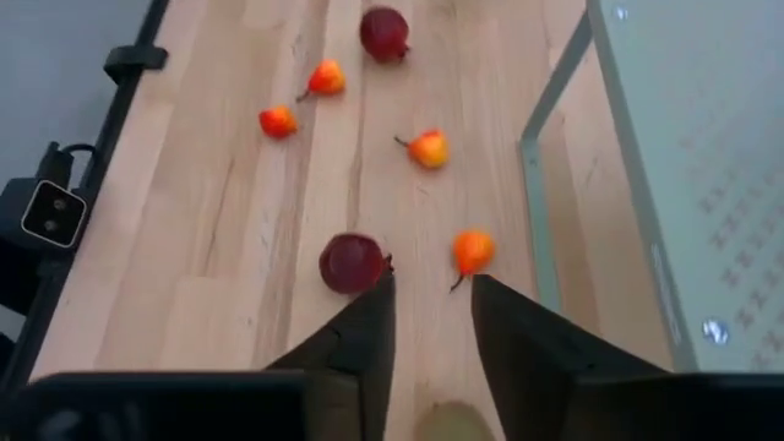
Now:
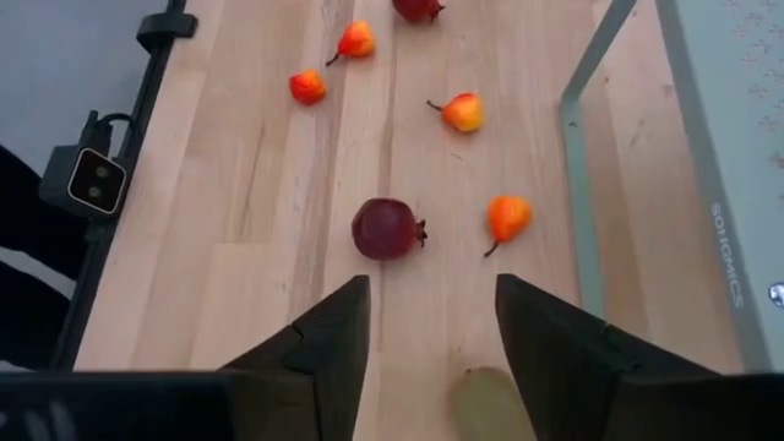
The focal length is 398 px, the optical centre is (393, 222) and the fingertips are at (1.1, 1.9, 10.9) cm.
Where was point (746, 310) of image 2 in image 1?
[683, 344]
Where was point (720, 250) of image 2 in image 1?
[660, 288]
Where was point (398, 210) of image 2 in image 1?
[366, 245]
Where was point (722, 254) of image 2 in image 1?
[661, 292]
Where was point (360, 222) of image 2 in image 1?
[328, 257]
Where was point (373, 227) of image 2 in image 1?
[340, 262]
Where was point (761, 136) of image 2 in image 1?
[692, 184]
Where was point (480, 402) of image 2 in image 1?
[447, 437]
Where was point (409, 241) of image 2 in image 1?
[376, 276]
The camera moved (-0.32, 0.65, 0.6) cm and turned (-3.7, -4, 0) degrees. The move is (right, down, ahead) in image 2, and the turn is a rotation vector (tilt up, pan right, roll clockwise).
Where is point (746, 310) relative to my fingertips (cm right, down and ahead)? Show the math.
Same point in image 1: (683, 344)
Lens distortion: small
Corrected for the turn = (683, 344) rotated by (3.7, 4, 0) degrees = (722, 322)
Parallax in x = 722 − 746 = -24 px
Pixels from centre = 722 − 393 = 329 px
Depth = (focal length × move right − pixels from centre × move ahead) ÷ parallax = (398 × (-0.32) − 329 × 0.6) ÷ (-24) = (-127.36 − 197.4) ÷ (-24) = -324.76 ÷ (-24) = 13.5 cm
Right of the camera ≈ 12.2 cm
Down from the camera ≈ 3.0 cm
From the fingertips = (right, down, depth) − fingertips = (12.2, 3.0, 13.5) − (1.1, 1.9, 10.9) = (11.1, 1.1, 2.6) cm
Would the fingertips close on that exact spot? no
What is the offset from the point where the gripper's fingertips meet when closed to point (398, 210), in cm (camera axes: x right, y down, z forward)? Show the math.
Same point in image 1: (366, 245)
Lens distortion: small
Corrected for the turn = (366, 245) rotated by (3.7, 4, 0) degrees = (394, 219)
Parallax in y = 219 − 210 = 9 px, too small to triangulate
Depth ≈ 27.8 cm
Right of the camera = (x − centre x) × depth ÷ focal length = (398 − 393) × 27.8 ÷ 398 = 0.3 cm
Down from the camera = (y − centre y) × depth ÷ focal length = (210 − 222) × 27.8 ÷ 398 = -0.8 cm
From the fingertips = (right, down, depth) − fingertips = (0.3, -0.8, 27.8) − (1.1, 1.9, 10.9) = (-0.8, -2.7, 16.9) cm
Would the fingertips close on that exact spot? no
